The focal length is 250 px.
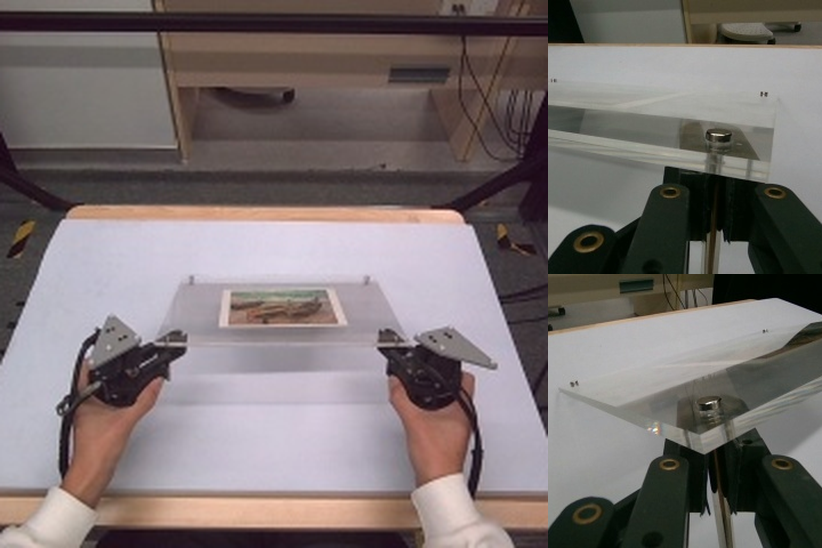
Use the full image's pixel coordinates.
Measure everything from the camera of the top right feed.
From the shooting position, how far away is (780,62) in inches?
13.29

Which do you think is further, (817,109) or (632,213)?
(817,109)

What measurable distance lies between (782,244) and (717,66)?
322 millimetres

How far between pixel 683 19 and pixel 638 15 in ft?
0.820

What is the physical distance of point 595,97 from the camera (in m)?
0.332

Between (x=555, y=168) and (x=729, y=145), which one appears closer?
(x=729, y=145)

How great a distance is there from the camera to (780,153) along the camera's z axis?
0.704 ft

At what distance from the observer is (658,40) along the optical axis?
4.782 ft

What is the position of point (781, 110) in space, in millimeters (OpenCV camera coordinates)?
(101, -28, 259)

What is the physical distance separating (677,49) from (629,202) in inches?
11.80

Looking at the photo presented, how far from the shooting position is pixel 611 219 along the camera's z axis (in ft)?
0.616

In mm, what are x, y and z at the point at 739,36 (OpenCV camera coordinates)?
(372, -683, 1690)

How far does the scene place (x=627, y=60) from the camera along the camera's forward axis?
1.352 feet

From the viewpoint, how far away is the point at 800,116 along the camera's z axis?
9.71 inches

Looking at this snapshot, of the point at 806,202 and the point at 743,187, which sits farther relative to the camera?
the point at 806,202

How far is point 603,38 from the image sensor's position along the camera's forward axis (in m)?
1.509
